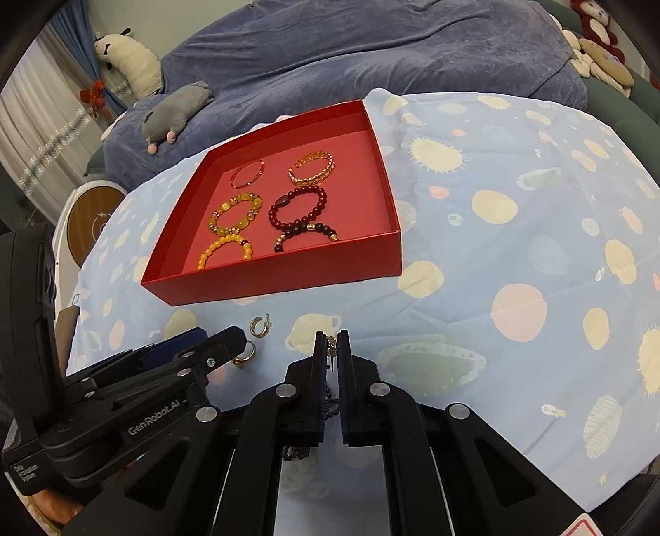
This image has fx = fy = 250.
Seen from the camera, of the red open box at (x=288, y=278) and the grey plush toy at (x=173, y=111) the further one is the grey plush toy.
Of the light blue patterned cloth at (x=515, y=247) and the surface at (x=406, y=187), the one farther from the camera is the surface at (x=406, y=187).
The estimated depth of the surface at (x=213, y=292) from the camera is 20.9cm.
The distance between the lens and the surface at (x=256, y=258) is 16.8cm.
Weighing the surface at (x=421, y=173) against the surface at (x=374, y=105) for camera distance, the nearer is the surface at (x=421, y=173).
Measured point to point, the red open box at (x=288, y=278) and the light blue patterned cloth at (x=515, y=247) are 18.4cm apart.
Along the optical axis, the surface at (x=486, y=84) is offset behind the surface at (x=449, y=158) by 31.1cm.
